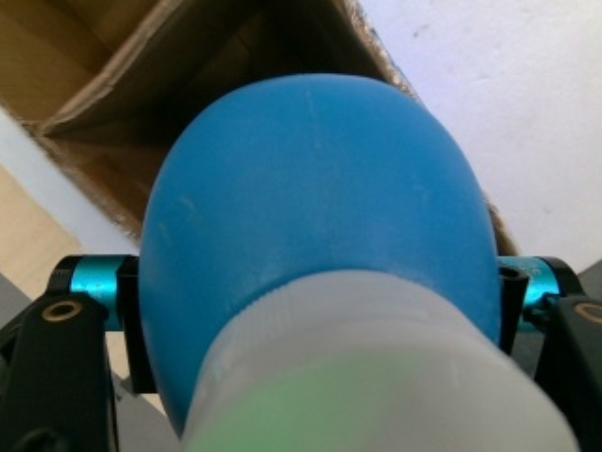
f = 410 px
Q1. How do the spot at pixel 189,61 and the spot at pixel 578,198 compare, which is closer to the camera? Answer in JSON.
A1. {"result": "spot at pixel 189,61"}

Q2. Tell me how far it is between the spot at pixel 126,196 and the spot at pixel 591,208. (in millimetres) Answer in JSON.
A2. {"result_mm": 322}

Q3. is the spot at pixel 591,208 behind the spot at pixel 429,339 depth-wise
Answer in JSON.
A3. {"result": true}

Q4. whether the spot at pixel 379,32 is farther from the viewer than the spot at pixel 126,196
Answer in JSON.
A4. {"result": true}

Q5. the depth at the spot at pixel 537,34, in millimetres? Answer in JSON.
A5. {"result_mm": 277}

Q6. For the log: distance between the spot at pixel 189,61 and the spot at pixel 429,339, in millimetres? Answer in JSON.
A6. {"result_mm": 204}

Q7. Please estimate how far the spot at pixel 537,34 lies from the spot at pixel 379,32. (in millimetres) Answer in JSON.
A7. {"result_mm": 102}

